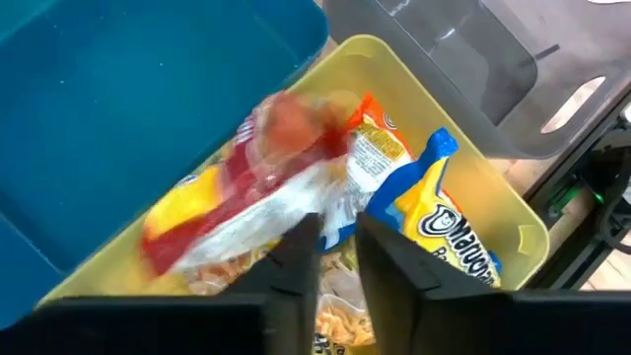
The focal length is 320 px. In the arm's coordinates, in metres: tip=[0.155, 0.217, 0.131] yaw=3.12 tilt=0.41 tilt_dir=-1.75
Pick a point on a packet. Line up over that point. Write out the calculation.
Packet: at (408, 206)
Going straight down, the gripper lands at: (335, 223)
Error right in the picture ≈ 0.028 m
Error up in the picture ≈ 0.007 m
Picture right, in the arm's axes = (cos(yaw), sin(yaw)) = (cos(3.12), sin(3.12)) = (-1.000, 0.022)
Picture up, in the arm's axes = (-sin(yaw), cos(yaw)) = (-0.022, -1.000)
Move = error right * picture right + error up * picture up = 0.028 * (-1.000, 0.022) + 0.007 * (-0.022, -1.000) = (-0.028, -0.006) m
New position = tip + move = (0.155, 0.217) + (-0.028, -0.006) = (0.127, 0.211) m
Length of the move = sqrt((-0.028)^2 + (-0.006)^2) = 0.029 m
Lined up already (within 0.02 m)? 0.029 >= 0.02, so no
